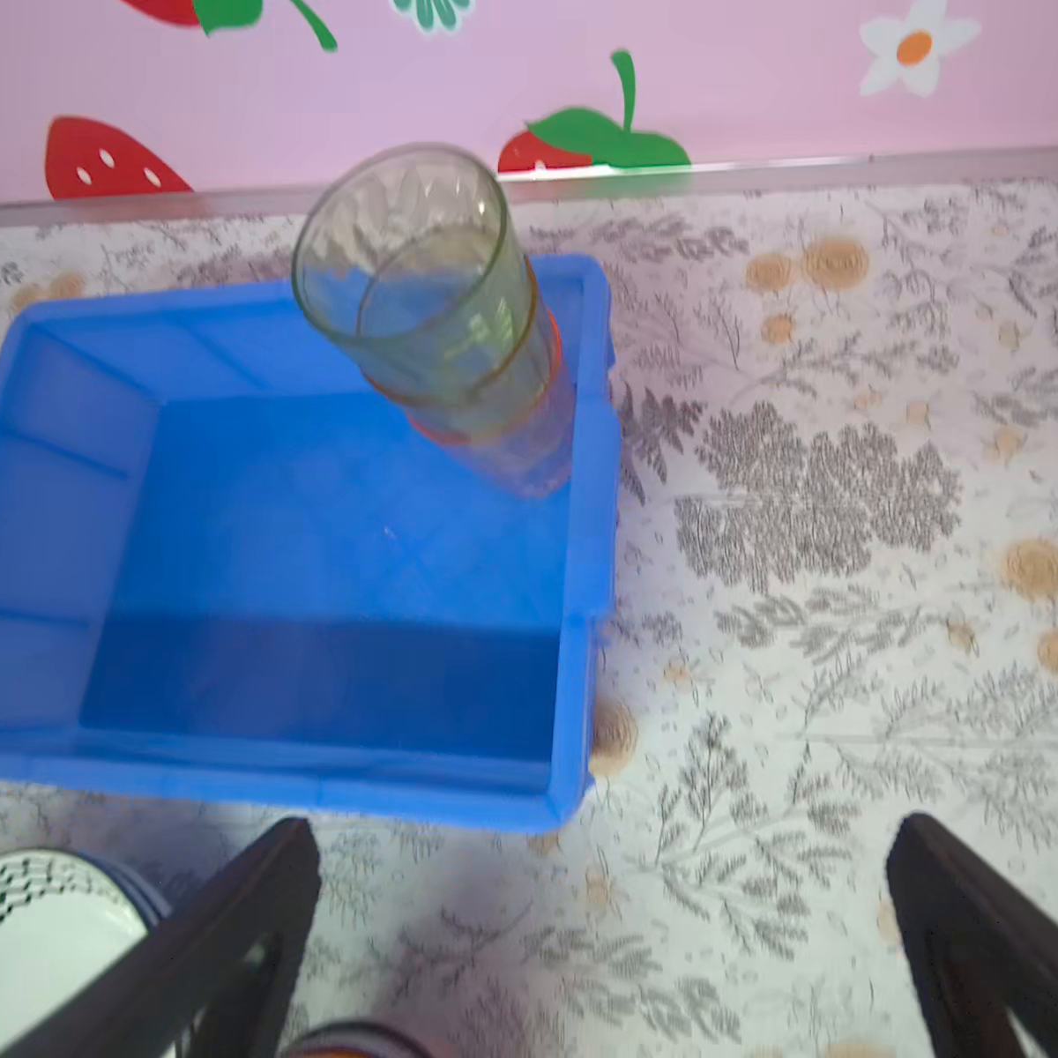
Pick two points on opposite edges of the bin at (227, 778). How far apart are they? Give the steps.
True span: about 24.2 cm
Edge pixels: (223, 801), (272, 283)
Span in the image = sqrt((272 - 223)^2 + (801 - 283)^2) = 520 px
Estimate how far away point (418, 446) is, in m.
0.39
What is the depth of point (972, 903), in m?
0.07
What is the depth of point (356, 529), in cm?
37.9
